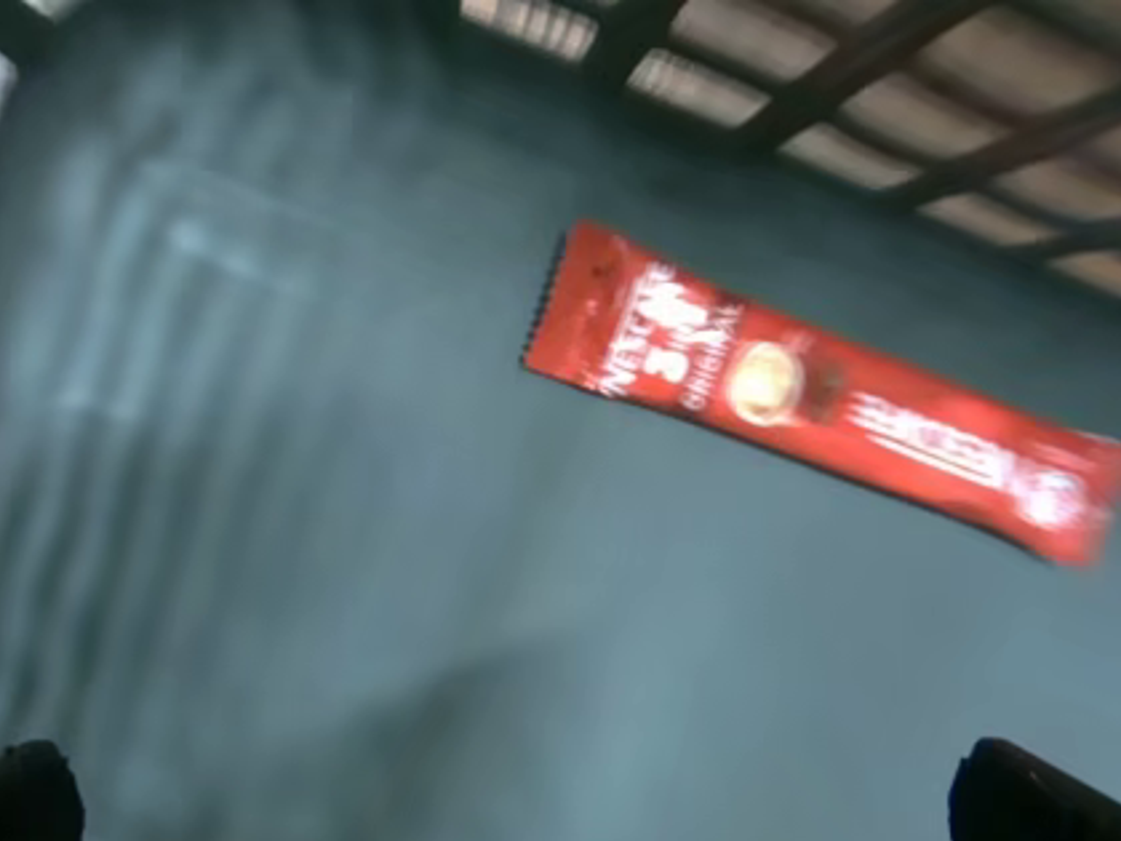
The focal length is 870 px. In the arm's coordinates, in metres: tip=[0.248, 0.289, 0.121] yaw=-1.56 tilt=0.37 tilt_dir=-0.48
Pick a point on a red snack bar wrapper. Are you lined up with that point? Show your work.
Red snack bar wrapper: at (649, 337)
Going straight down, the gripper lands at: (436, 567)
Error right in the image ≈ 0.048 m
Error up in the image ≈ 0.053 m
Image right, in the arm's axes = (cos(yaw), sin(yaw)) = (cos(-1.56), sin(-1.56)) = (0.011, -1.000)
Image up, in the arm's axes = (-sin(yaw), cos(yaw)) = (1.000, 0.011)
Move = error right · image right + error up · image up = 0.048 · (0.011, -1.000) + 0.053 · (1.000, 0.011) = (0.054, -0.047) m
Goal = tip + move = (0.248, 0.289) + (0.054, -0.047) = (0.302, 0.242) m
Distance to move = √(0.054² + (-0.047)²) = 0.072 m
Lined up (within 0.02 m)? 0.072 ≥ 0.02, so no
